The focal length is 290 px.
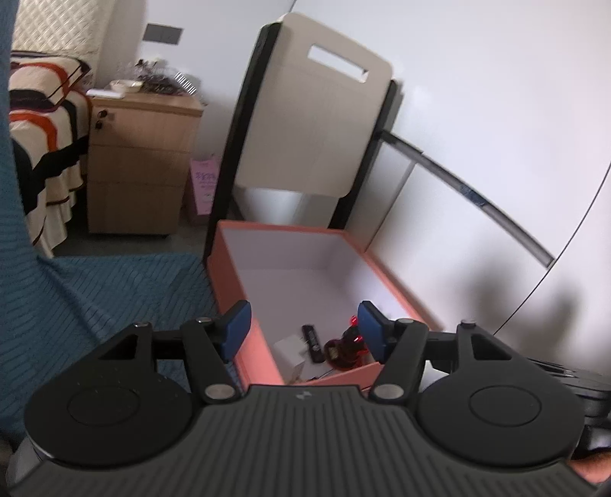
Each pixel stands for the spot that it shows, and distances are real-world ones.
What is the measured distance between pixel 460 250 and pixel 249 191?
3.573 ft

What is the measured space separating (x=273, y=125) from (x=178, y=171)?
2.221 feet

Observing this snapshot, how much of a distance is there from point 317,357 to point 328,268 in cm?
28.0

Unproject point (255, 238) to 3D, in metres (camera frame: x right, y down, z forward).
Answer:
(-0.100, -0.001, 0.574)

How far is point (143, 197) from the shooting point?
3.250ft

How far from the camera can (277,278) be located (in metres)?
0.629

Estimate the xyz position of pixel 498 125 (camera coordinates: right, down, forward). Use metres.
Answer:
(0.367, -0.215, 0.415)

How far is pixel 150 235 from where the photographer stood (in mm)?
1149

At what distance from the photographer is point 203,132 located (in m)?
1.359

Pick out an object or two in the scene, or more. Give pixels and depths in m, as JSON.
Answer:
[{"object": "blue cloth", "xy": [114, 289], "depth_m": 0.422}]

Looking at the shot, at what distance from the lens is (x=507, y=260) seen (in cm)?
41.2

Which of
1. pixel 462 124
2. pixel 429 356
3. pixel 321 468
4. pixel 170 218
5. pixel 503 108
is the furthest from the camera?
pixel 170 218

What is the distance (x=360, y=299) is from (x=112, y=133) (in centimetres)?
94.8

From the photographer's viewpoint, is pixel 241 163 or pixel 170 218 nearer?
pixel 241 163

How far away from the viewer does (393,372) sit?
0.067 m

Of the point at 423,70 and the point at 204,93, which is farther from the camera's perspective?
the point at 204,93

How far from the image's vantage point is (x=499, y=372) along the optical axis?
5.7 cm

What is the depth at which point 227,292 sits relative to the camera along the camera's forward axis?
449mm
